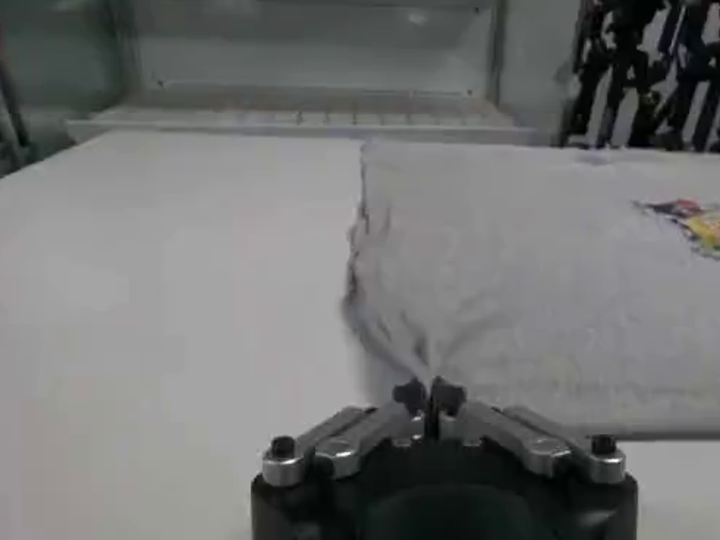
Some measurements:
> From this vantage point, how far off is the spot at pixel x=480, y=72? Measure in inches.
The spot at pixel x=480, y=72 lies at roughly 50 inches from the camera.
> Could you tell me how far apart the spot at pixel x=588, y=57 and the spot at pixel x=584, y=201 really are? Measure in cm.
The actual distance between the spot at pixel x=588, y=57 and the spot at pixel x=584, y=201 is close to 93 centimeters.
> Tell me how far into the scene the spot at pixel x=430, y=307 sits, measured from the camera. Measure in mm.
The distance between the lens and the spot at pixel x=430, y=307 is 280 millimeters.
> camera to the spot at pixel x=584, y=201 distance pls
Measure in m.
Looking through the camera, the spot at pixel x=584, y=201 is about 0.45 meters away.
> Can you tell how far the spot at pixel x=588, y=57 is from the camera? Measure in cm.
The z-distance from the camera to the spot at pixel x=588, y=57 is 117 centimeters.
